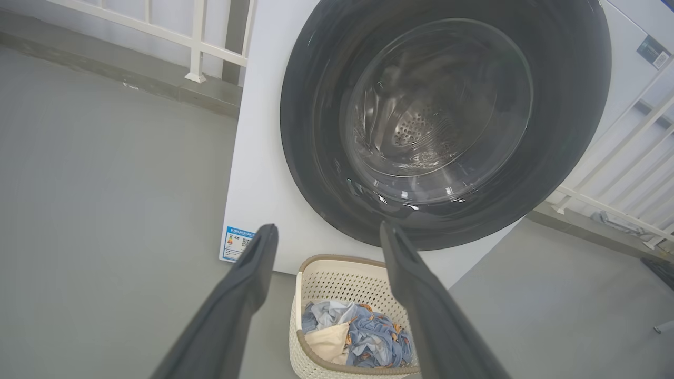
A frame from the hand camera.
Input: Farther one, the spot at pixel (410,49) or the spot at pixel (327,199)?
Output: the spot at pixel (327,199)
Input: Estimate how far from the lens the spot at pixel (96,249) is. Use inches.
Output: 19.5 inches
Input: What's the depth of the spot at pixel (152,203) in this frame? Use inches.
Output: 24.8 inches
Input: The spot at pixel (410,49) to the spot at pixel (327,199), how far? Use inches.
Output: 10.1 inches
Input: Can you tell me which is farther away, the spot at pixel (154,191) or the spot at pixel (260,199)?
Output: the spot at pixel (154,191)
Input: how far away is the spot at pixel (76,236) from the camera in this shot
Use inches.
Output: 19.7 inches
Input: What distance is there between the spot at pixel (154,191) and the spot at pixel (152,203)? Use inches.
Output: 1.8 inches
